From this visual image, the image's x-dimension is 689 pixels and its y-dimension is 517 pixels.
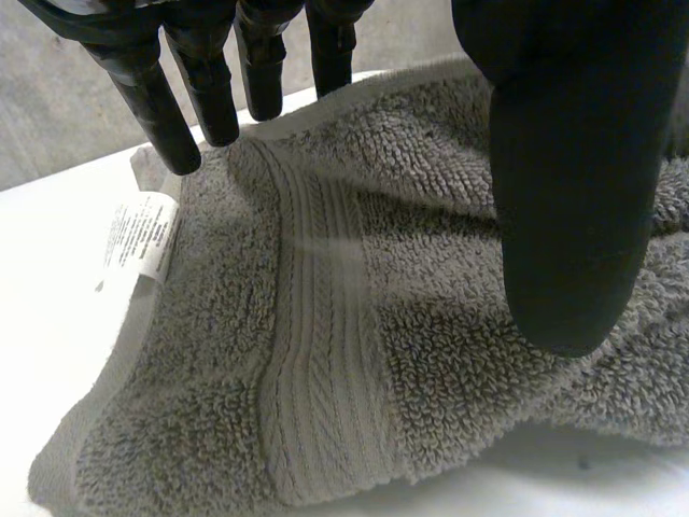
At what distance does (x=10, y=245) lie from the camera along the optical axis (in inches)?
16.15

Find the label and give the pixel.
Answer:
(141, 236)

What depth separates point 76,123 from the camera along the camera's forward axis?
0.582 meters

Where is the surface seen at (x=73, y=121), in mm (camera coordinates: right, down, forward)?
(-375, -195, 578)

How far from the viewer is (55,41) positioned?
21.25 inches

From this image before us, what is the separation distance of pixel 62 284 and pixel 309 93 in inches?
23.65

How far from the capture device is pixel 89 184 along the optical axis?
1.725 feet

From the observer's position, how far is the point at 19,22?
0.512 m

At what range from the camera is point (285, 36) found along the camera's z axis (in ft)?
2.531

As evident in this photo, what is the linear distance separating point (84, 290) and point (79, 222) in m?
0.141

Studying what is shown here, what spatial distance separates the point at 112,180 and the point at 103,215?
0.362 feet

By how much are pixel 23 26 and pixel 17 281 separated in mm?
365

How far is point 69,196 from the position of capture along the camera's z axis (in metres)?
0.502

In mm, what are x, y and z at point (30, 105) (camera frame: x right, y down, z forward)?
(-406, -203, 540)

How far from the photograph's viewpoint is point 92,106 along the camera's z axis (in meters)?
0.588
